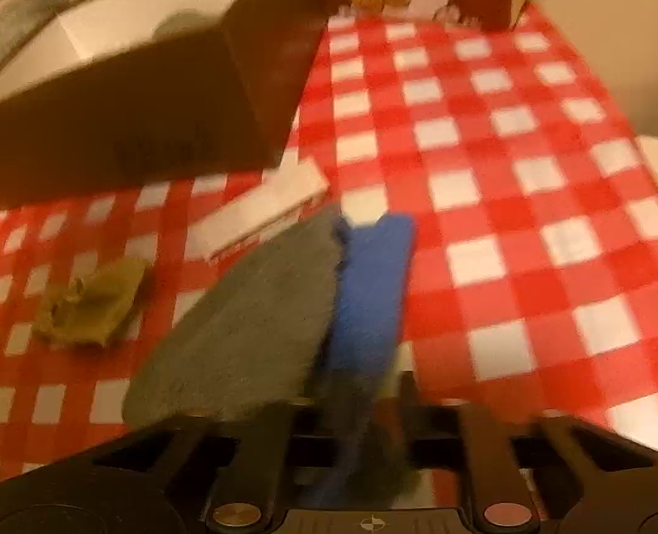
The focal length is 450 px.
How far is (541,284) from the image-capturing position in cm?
21.5

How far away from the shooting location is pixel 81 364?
10.25 inches

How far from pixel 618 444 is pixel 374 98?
316 mm

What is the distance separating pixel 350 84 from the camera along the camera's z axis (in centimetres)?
35.7

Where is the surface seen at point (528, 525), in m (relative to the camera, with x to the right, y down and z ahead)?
(0.027, 0.036, 0.051)

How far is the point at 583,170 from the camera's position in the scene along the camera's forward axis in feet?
0.816

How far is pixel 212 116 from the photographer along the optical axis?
0.278 m

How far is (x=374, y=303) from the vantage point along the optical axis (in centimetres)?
21.7

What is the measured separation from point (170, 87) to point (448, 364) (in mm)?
226

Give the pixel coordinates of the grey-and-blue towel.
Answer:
[274, 320]

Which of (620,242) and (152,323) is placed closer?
(620,242)

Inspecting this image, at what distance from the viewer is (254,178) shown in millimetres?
313

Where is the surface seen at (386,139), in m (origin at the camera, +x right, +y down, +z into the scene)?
(0.039, -0.087, 0.306)

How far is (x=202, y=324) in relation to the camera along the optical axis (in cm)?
21.7

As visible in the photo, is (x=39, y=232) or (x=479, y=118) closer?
(x=479, y=118)

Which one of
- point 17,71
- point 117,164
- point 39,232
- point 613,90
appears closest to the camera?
point 117,164

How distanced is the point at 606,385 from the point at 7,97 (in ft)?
1.380

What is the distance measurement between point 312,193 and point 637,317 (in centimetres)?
19.5
